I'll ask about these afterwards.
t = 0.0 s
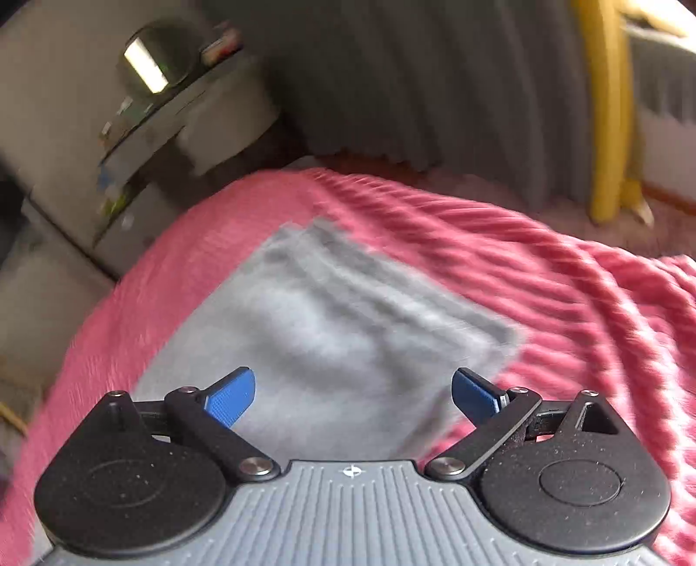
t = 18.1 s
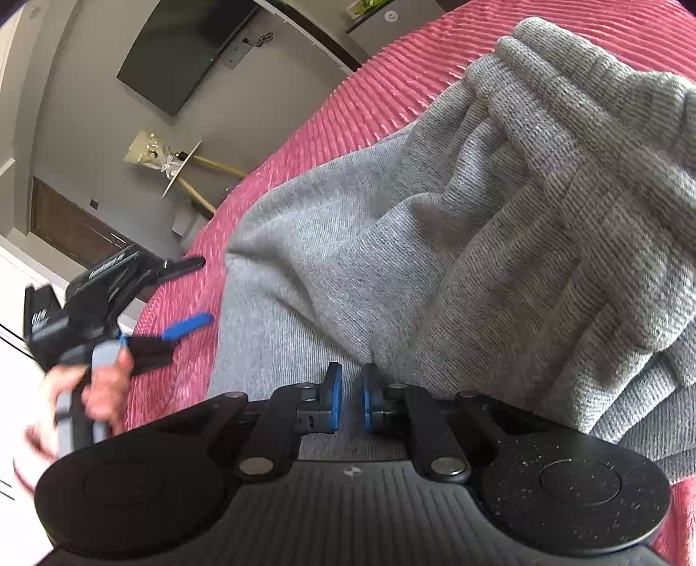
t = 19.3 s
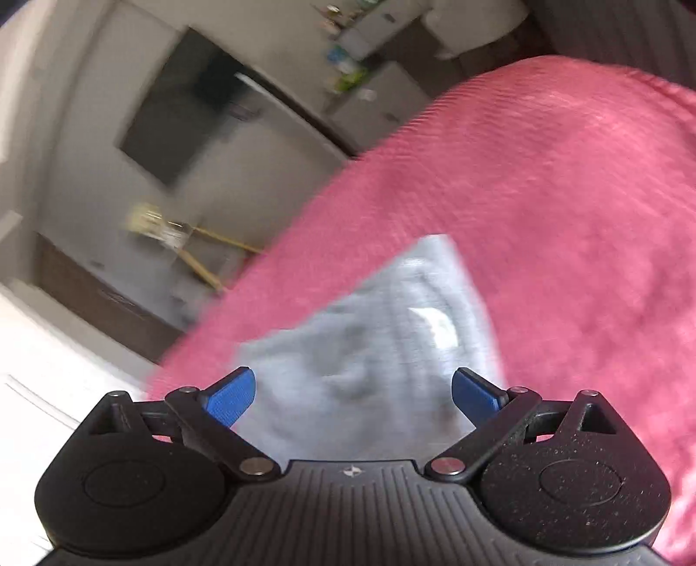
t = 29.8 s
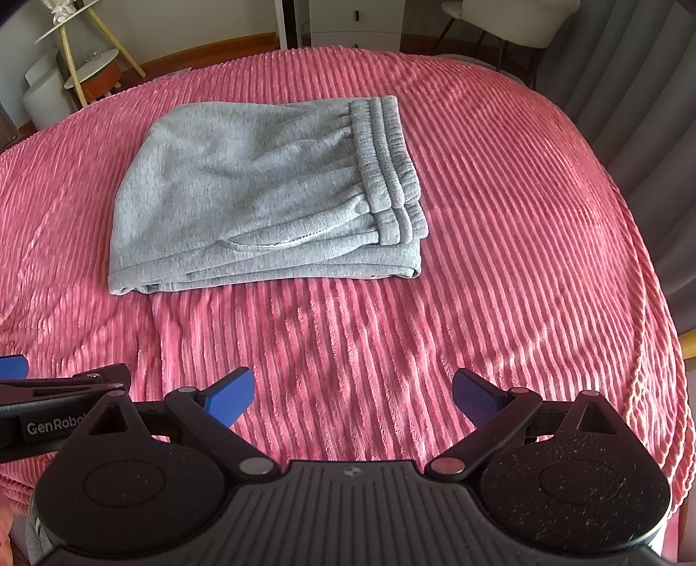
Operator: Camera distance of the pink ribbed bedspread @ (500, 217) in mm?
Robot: 341 millimetres
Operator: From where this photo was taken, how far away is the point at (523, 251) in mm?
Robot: 327 millimetres
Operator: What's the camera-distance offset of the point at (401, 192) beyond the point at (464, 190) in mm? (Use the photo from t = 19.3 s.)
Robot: 109 millimetres
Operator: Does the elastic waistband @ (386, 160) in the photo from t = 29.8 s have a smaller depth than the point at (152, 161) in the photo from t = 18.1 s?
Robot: yes
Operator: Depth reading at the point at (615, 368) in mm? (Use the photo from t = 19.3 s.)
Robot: 155 millimetres
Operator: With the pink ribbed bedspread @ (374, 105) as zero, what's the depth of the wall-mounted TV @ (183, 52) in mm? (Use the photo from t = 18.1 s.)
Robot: 981 millimetres
